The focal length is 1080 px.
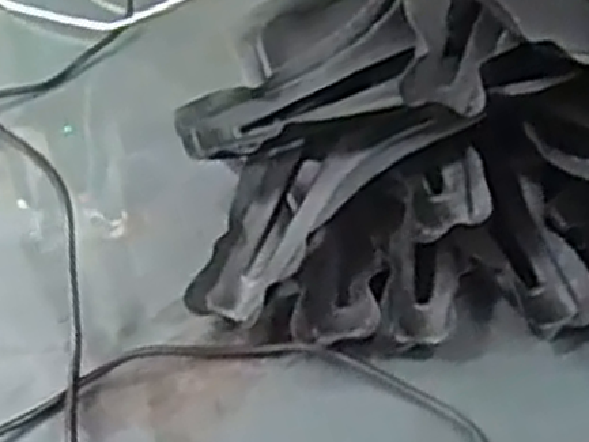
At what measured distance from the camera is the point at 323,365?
54.3 centimetres

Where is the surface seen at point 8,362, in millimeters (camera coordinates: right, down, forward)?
(-186, 93, 735)

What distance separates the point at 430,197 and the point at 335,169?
0.054 metres

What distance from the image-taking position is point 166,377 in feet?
1.802

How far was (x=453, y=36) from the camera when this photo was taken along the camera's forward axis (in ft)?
1.844

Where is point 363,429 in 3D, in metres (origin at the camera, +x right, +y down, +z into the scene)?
(0.033, 0.097, 0.506)

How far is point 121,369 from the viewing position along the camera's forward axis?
0.554 metres

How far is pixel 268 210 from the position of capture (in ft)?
1.943

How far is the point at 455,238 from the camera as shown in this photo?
571 mm

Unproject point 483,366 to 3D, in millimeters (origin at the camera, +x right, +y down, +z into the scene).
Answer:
(94, 72, 534)

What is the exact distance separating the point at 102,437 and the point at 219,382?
0.062 meters

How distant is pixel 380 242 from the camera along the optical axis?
574 mm

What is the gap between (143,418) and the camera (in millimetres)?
524

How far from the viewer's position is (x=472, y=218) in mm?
554
